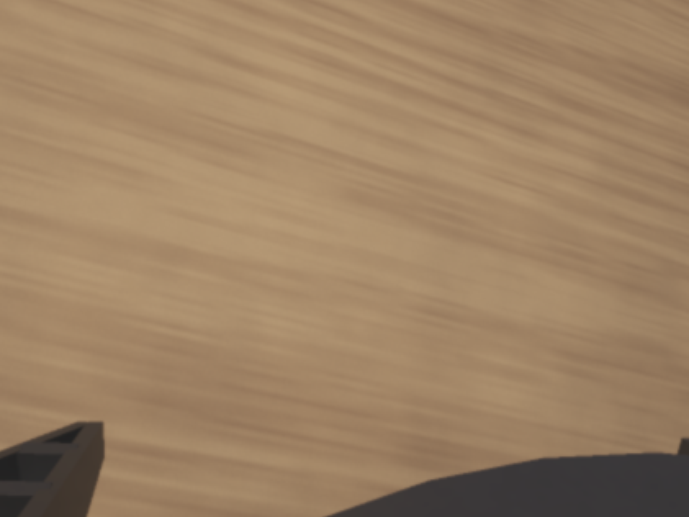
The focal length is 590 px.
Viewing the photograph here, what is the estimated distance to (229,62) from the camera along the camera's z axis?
8.49 inches

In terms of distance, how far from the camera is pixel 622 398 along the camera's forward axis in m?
0.250

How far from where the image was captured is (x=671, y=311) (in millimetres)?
271

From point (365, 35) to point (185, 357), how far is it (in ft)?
0.485

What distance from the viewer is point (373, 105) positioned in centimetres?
23.6

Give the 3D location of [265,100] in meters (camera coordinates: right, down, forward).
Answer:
(-0.030, -0.059, 0.218)

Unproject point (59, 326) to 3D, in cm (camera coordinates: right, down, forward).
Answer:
(-8.7, 2.1, 17.4)

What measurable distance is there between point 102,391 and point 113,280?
3.4 cm

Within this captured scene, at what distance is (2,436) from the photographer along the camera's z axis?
16.2 centimetres

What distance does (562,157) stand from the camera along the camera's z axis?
0.878 ft

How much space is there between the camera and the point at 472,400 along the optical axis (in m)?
0.224

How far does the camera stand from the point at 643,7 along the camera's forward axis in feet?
1.025

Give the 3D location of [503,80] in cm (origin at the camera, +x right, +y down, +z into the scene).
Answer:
(6.8, -7.8, 26.5)

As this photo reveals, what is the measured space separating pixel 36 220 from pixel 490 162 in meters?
0.175

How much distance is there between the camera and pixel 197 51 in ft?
0.694
